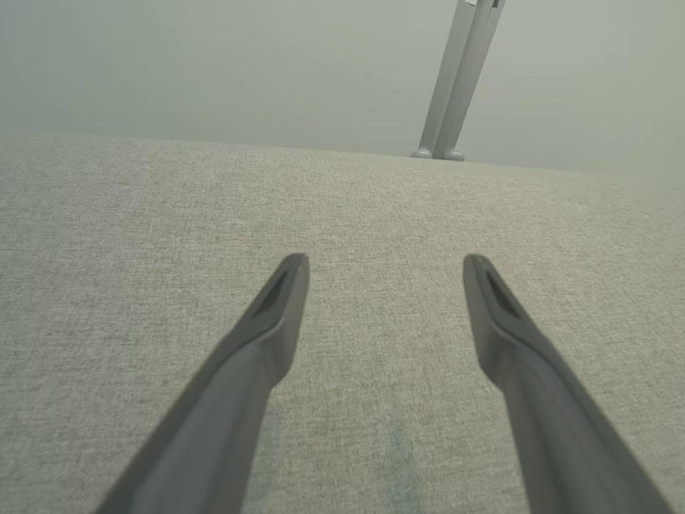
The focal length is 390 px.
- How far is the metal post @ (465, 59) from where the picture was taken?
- Its depth is about 568 millimetres.
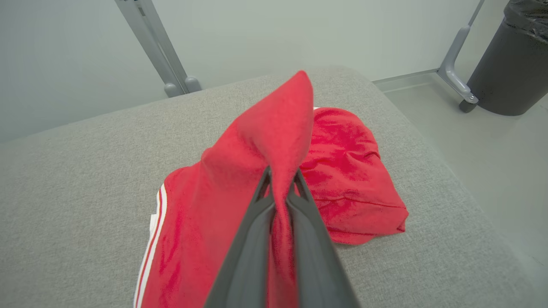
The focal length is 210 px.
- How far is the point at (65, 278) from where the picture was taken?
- Its depth is about 199 millimetres.
